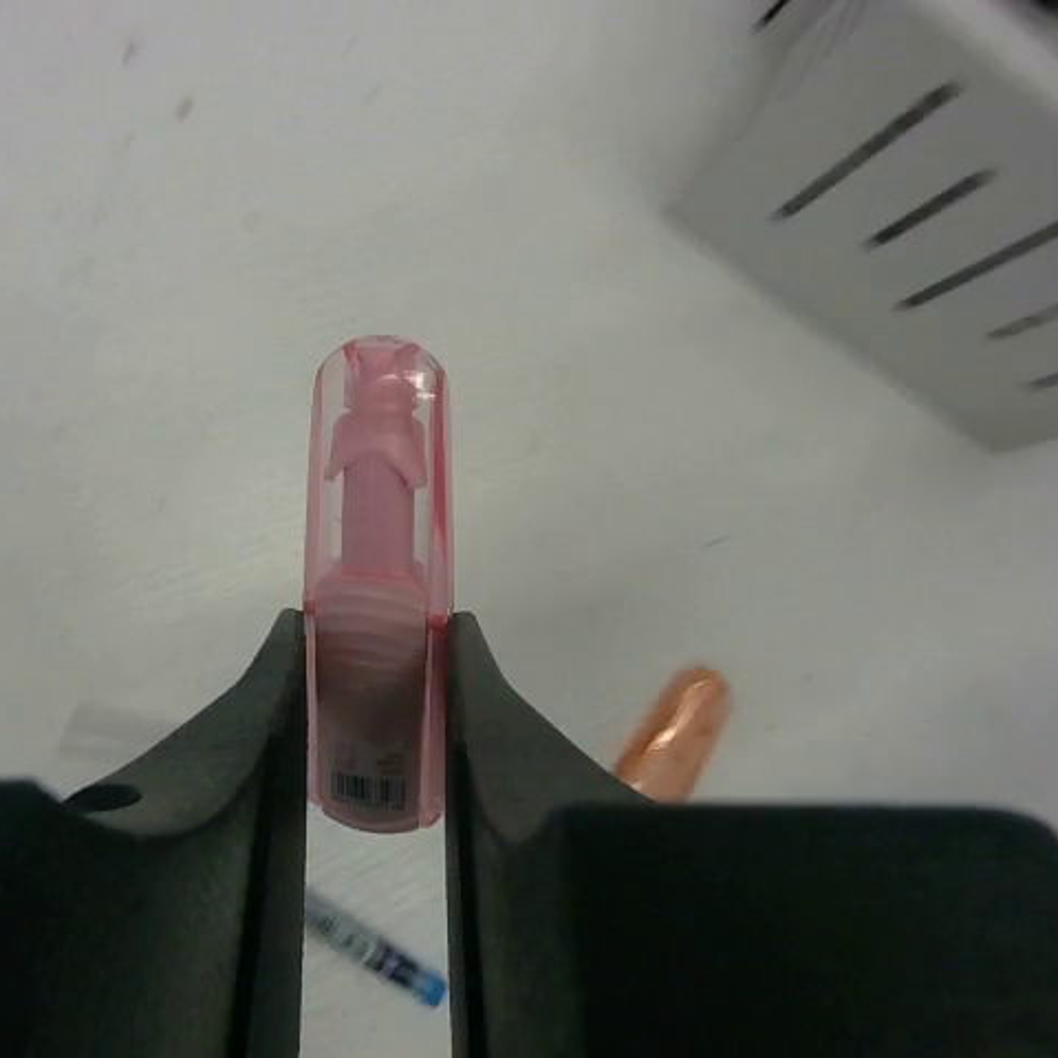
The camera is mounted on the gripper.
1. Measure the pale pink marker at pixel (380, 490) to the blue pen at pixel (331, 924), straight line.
I get 196 millimetres.
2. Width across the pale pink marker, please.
Just about 25 millimetres.
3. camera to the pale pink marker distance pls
Roughly 139 millimetres from the viewpoint.
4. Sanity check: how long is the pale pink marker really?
It comes to about 85 millimetres.
